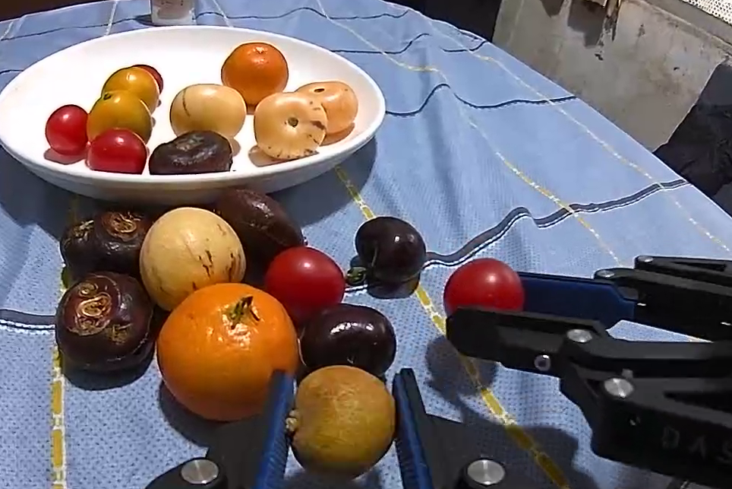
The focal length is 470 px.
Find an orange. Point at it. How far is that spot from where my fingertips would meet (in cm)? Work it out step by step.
Where the fingertips would meet: pixel (339, 391), depth ≈ 13.1 cm
Orange: pixel (222, 343), depth ≈ 12.9 cm
Forward = object depth - fingertip depth = 12.9 - 13.1 = -0.2 cm
Right of the fingertips ≈ -3.3 cm
Down from the fingertips ≈ -1.4 cm
Total distance = √(forward² + right² + down²) = √((-0.2)² + (-3.3)² + (-1.4)²) = 3.6 cm
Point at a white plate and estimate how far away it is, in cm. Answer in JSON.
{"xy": [188, 54], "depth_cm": 35.3}
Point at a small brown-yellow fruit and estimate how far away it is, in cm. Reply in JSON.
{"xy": [340, 421], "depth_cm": 10.3}
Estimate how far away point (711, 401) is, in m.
0.080
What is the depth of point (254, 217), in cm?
18.2
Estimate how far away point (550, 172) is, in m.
0.335
